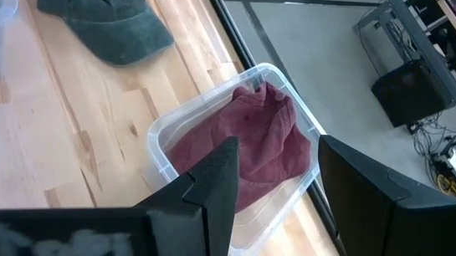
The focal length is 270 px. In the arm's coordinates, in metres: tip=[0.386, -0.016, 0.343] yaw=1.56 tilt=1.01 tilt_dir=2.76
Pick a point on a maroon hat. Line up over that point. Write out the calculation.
Maroon hat: at (247, 143)
Going straight down, the gripper lands at: (137, 232)
Gap right in the image ≈ 0.104 m
Gap up in the image ≈ 0.111 m
Image right, in the arm's axes = (cos(yaw), sin(yaw)) = (cos(1.56), sin(1.56)) = (0.011, 1.000)
Image up, in the arm's axes = (-sin(yaw), cos(yaw)) = (-1.000, 0.011)
Move = gap right × image right + gap up × image up = 0.104 × (0.011, 1.000) + 0.111 × (-1.000, 0.011) = (-0.110, 0.105) m
New position = tip + move = (0.386, -0.016) + (-0.110, 0.105) = (0.276, 0.089) m
Length of the move = √((-0.110)² + 0.105²) = 0.152 m
Lined up before moving (within 0.02 m)? 0.152 ≥ 0.02, so no
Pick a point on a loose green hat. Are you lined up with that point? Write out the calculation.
Loose green hat: at (109, 13)
Going straight down, the gripper lands at: (137, 232)
Gap right in the image ≈ -0.122 m
Gap up in the image ≈ 0.312 m
Image right, in the arm's axes = (cos(yaw), sin(yaw)) = (cos(1.56), sin(1.56)) = (0.011, 1.000)
Image up, in the arm's axes = (-sin(yaw), cos(yaw)) = (-1.000, 0.011)
Move = gap right × image right + gap up × image up = -0.122 × (0.011, 1.000) + 0.312 × (-1.000, 0.011) = (-0.313, -0.119) m
New position = tip + move = (0.386, -0.016) + (-0.313, -0.119) = (0.073, -0.135) m
Length of the move = √((-0.313)² + (-0.119)²) = 0.335 m
Lined up (within 0.02 m)? 0.335 ≥ 0.02, so no
